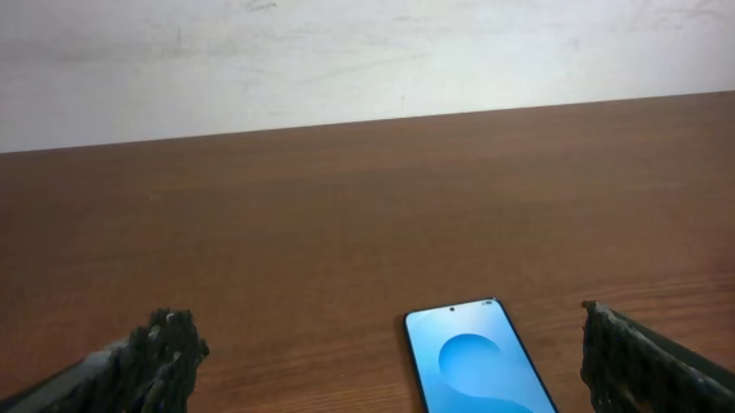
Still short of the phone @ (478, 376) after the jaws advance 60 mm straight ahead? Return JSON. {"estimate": true}
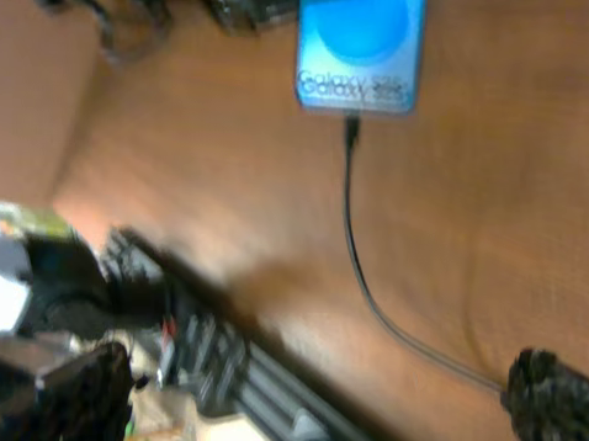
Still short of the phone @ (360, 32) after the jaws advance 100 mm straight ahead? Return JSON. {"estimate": true}
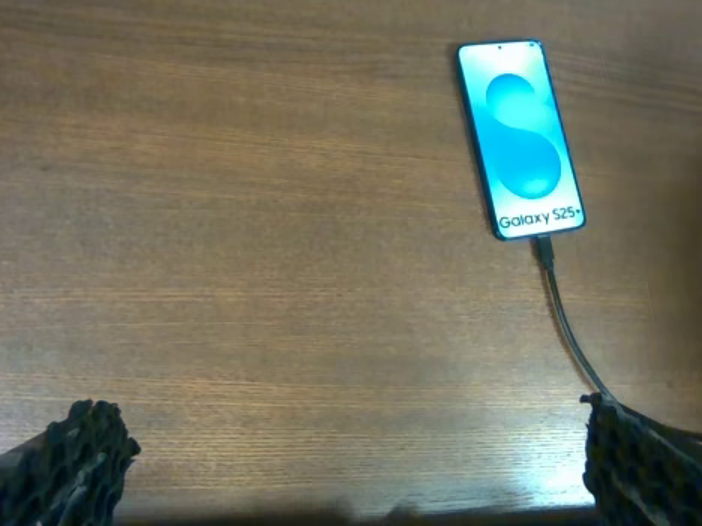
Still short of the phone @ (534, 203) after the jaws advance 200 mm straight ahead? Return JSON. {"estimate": true}
